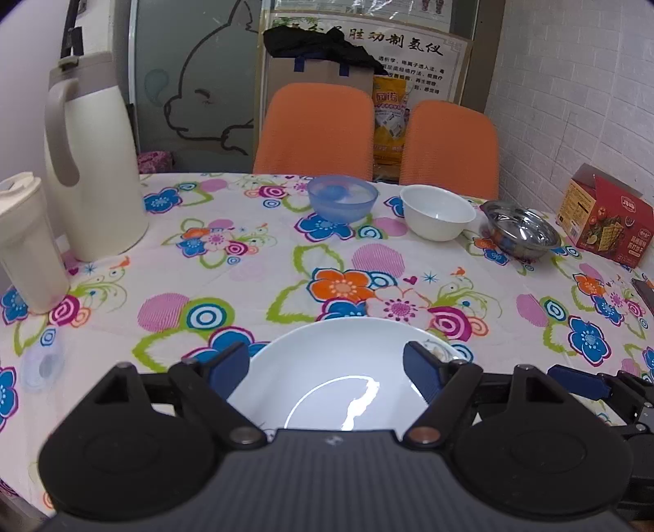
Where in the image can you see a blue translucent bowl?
[342, 199]

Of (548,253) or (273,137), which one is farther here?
(273,137)

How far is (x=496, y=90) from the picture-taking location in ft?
3.620

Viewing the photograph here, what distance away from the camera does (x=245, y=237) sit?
1.245ft

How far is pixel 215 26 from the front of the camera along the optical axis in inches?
39.36

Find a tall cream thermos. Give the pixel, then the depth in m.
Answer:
[92, 164], 0.242 m

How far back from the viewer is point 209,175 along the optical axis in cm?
53.0

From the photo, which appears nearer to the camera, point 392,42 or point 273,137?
point 273,137

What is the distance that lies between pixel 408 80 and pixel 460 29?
1.264 ft

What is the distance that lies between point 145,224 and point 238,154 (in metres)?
1.237

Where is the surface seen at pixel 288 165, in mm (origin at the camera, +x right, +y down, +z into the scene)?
(-157, -341, 923)

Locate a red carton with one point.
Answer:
[601,216]

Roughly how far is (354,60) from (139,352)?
1189mm

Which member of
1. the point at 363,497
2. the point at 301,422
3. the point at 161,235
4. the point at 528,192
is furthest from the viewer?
the point at 528,192

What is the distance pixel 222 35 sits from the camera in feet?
3.394

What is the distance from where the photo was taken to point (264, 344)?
257 millimetres

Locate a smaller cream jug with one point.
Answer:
[29, 241]

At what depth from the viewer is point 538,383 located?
7.8cm

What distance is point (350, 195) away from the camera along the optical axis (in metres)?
0.464

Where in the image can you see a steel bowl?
(520,233)

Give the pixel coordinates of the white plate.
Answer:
(340, 368)

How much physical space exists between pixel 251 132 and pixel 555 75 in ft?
4.545

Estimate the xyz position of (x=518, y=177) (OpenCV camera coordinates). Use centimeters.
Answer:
(71.9, -37.6, 101.6)
